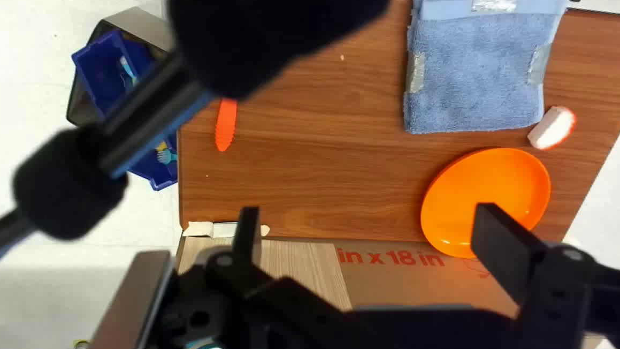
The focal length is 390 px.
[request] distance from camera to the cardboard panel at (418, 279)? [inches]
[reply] 22.3 inches
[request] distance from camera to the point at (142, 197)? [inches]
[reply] 38.5 inches
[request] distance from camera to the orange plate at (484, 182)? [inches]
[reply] 22.2 inches
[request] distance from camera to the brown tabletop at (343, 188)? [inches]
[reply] 21.8 inches
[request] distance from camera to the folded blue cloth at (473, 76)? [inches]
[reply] 18.9 inches
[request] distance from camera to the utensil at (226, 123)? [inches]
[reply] 19.2 inches
